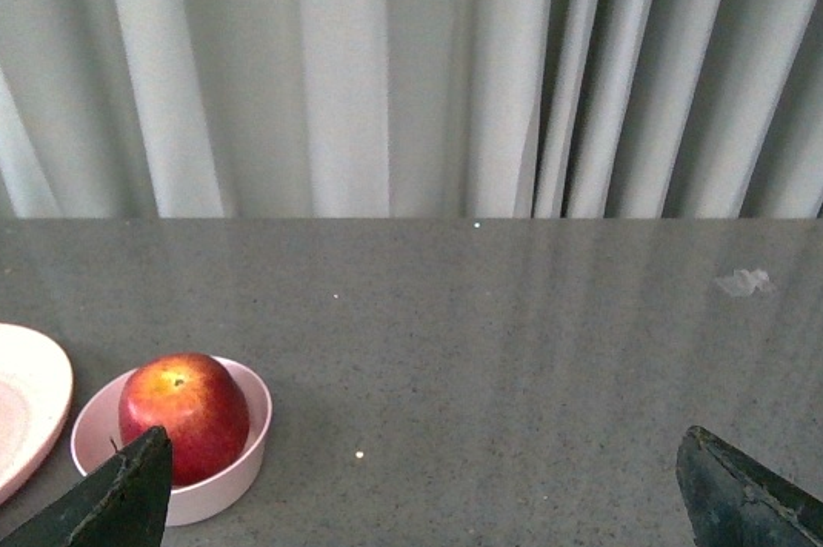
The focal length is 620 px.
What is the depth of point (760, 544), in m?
0.081
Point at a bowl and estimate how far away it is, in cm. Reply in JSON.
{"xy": [231, 487], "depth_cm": 36.1}
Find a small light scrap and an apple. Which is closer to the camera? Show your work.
Small light scrap: pixel (746, 283), depth: about 60.0 cm
Apple: pixel (185, 414), depth: about 34.4 cm
Compare the depths: 34.4 < 60.0
Answer: apple
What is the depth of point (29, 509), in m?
0.372
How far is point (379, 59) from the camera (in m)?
0.609
